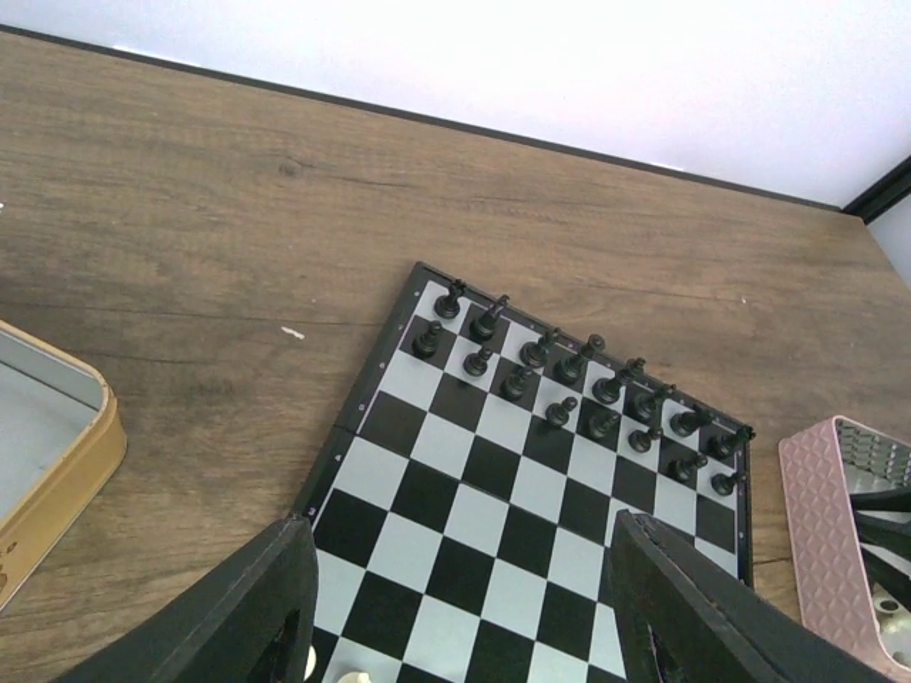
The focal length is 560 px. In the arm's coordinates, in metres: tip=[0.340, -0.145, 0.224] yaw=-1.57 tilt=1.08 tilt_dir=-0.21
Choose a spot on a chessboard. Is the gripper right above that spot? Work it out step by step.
Chessboard: pixel (491, 441)
Spot straight below the gripper: (310, 662)
Gap right in the image ≈ 0.091 m
Gap up in the image ≈ 0.120 m
Image right, in the arm's axes = (cos(yaw), sin(yaw)) = (cos(-1.57), sin(-1.57)) = (0.001, -1.000)
Image up, in the arm's axes = (-sin(yaw), cos(yaw)) = (1.000, 0.001)
Move = gap right × image right + gap up × image up = 0.091 × (0.001, -1.000) + 0.120 × (1.000, 0.001) = (0.120, -0.091) m
Goal = tip + move = (0.340, -0.145) + (0.120, -0.091) = (0.460, -0.236) m
Length of the move = √(0.120² + (-0.091)²) = 0.151 m
Lined up (within 0.02 m)? 0.151 ≥ 0.02, so no
